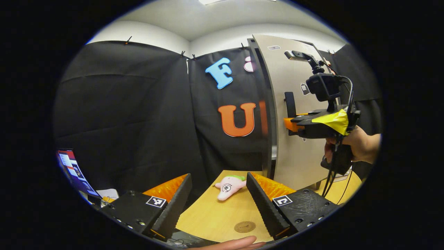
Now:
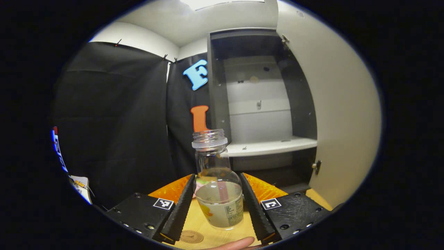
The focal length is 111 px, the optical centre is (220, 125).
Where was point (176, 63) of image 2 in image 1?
[194, 59]
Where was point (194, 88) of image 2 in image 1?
[219, 87]
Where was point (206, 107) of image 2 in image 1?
[233, 107]
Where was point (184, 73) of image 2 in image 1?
[206, 70]
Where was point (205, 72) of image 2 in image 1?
[229, 71]
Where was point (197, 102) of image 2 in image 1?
[224, 102]
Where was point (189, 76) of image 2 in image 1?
[212, 74]
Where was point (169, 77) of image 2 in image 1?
[190, 74]
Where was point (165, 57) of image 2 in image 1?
[182, 53]
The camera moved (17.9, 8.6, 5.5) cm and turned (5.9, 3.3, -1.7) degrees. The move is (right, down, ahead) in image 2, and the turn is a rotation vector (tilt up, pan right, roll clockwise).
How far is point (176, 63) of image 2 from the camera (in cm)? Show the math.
Match in image 1: (194, 59)
Lens distortion: too large to triangulate
Estimated depth ≈ 99.0 cm
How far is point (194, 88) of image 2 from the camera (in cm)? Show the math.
Match in image 1: (219, 87)
Lens distortion: too large to triangulate
Estimated depth ≈ 89.0 cm
